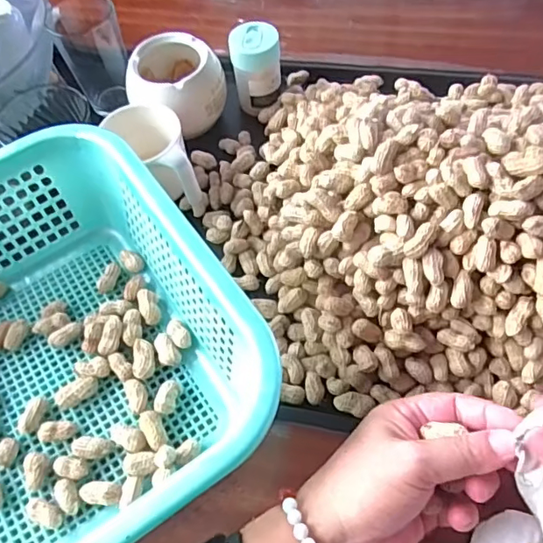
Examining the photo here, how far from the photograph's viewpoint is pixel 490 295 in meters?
0.366

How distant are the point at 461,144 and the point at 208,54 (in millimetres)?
269

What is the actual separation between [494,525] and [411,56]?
47.7cm

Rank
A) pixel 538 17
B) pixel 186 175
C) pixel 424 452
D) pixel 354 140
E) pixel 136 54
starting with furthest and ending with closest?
1. pixel 538 17
2. pixel 136 54
3. pixel 186 175
4. pixel 354 140
5. pixel 424 452

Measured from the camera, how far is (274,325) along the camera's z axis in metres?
0.417

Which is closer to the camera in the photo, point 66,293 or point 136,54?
point 66,293

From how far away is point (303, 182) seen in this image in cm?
43.7

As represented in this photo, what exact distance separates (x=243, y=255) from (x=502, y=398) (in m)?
0.232

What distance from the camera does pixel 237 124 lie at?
0.561m

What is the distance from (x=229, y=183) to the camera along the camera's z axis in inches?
19.49

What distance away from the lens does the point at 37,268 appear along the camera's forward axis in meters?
0.460

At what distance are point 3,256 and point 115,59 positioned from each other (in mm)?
228

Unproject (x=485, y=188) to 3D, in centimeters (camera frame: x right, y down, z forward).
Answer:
(14.5, -5.6, 35.4)

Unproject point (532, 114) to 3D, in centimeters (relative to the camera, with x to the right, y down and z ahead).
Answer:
(19.5, -11.7, 39.0)

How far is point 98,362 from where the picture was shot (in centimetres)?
39.6

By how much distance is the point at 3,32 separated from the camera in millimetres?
489

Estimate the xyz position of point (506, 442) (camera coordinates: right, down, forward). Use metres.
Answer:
(0.125, 0.091, 0.278)

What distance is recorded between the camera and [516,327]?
0.359m

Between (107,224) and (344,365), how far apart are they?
23.9 centimetres

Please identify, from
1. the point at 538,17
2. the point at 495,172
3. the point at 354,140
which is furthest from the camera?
the point at 538,17

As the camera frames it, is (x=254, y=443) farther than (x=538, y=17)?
No

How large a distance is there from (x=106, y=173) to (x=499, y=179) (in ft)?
0.983

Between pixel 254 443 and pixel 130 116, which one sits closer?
pixel 254 443
